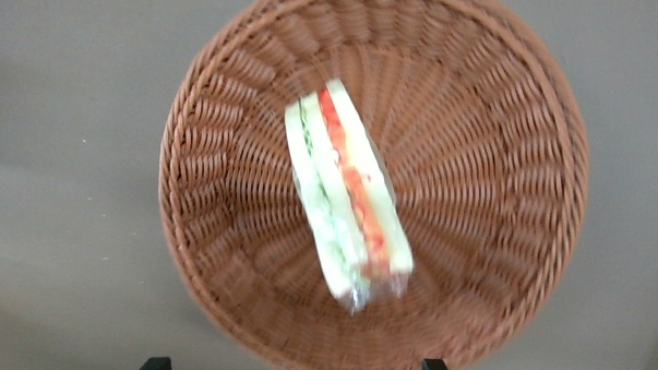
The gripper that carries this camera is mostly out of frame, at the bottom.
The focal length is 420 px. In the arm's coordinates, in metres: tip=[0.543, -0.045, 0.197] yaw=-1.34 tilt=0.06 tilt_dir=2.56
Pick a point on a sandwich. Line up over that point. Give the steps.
Sandwich: pixel (345, 191)
Where the gripper would land: (324, 245)
Gap right in the image ≈ 0.018 m
Gap up in the image ≈ 0.057 m
Image right, in the arm's axes = (cos(yaw), sin(yaw)) = (cos(-1.34), sin(-1.34)) = (0.229, -0.973)
Image up, in the arm's axes = (-sin(yaw), cos(yaw)) = (0.973, 0.229)
Move = gap right × image right + gap up × image up = 0.018 × (0.229, -0.973) + 0.057 × (0.973, 0.229) = (0.060, -0.004) m
Target = tip + move = (0.543, -0.045) + (0.060, -0.004) = (0.603, -0.049) m
Distance to move = √(0.060² + (-0.004)²) = 0.060 m
Lined up before the move (within 0.02 m)? 0.060 ≥ 0.02, so no
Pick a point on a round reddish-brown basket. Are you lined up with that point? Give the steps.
Round reddish-brown basket: pixel (199, 147)
Where the gripper would land: (324, 245)
Gap right in the image ≈ -0.086 m
Gap up in the image ≈ 0.082 m
Image right, in the arm's axes = (cos(yaw), sin(yaw)) = (cos(-1.34), sin(-1.34)) = (0.229, -0.973)
Image up, in the arm's axes = (-sin(yaw), cos(yaw)) = (0.973, 0.229)
Move = gap right × image right + gap up × image up = -0.086 × (0.229, -0.973) + 0.082 × (0.973, 0.229) = (0.060, 0.102) m
Target = tip + move = (0.543, -0.045) + (0.060, 0.102) = (0.603, 0.057) m
Distance to move = √(0.060² + 0.102²) = 0.118 m
Lined up (within 0.02 m)? 0.118 ≥ 0.02, so no
